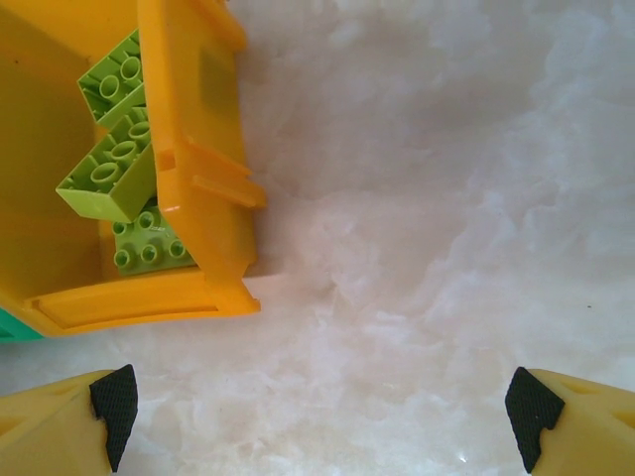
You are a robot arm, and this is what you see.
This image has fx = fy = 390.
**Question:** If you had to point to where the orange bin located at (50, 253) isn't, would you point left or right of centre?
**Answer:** right

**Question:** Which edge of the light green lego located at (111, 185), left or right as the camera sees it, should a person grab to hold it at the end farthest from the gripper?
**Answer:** left

